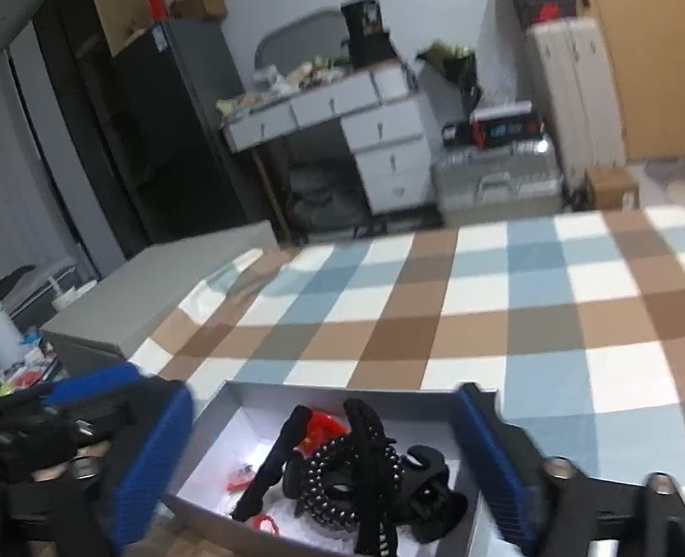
From where the picture was taken, the surface at (489, 261) is about 16.2 inches away.
From the viewpoint of this photo, the surface at (233, 47) is 79.2 inches away.
The surface at (448, 473) sits 6.8 inches from the camera.
Seen from the camera, the surface at (172, 234) lies at a depth of 91.8 inches.
The depth at the surface at (43, 434) is 3.5 inches.
Between the surface at (357, 38) and the surface at (589, 290), the greater distance from the camera belongs to the surface at (357, 38).
